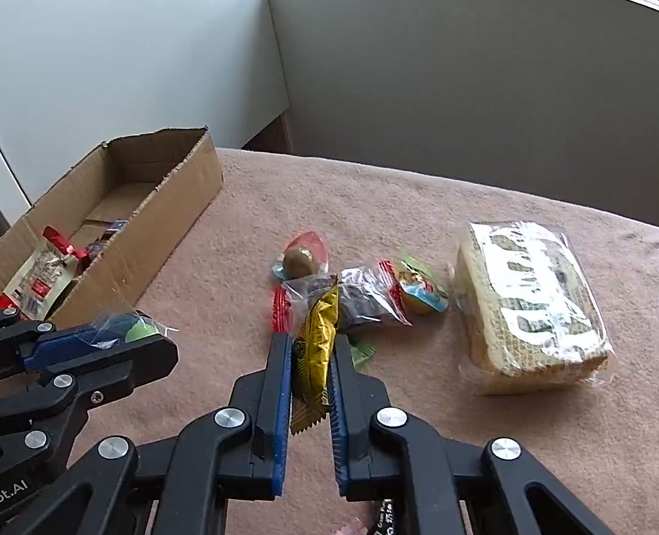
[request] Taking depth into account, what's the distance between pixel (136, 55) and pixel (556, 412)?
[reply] 62.0 cm
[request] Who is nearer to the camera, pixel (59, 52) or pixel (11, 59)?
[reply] Pixel (11, 59)
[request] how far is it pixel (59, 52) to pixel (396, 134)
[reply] 66.5 cm
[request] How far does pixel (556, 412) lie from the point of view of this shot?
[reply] 17.5 cm
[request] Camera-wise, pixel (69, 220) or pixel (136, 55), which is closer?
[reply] Pixel (69, 220)
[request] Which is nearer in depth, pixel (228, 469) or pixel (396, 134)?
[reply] Pixel (228, 469)
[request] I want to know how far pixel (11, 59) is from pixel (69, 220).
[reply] 21.4 cm
